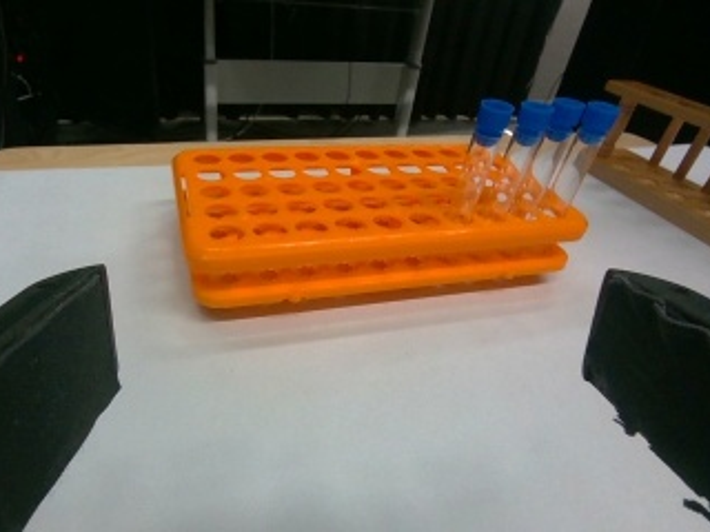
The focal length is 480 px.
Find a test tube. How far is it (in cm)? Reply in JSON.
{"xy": [600, 116], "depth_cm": 25.6}
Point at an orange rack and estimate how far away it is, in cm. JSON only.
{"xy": [316, 222], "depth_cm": 26.6}
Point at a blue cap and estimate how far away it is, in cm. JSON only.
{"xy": [495, 114], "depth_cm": 23.6}
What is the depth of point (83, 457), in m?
0.19
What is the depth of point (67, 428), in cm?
7.3
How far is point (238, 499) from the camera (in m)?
0.18
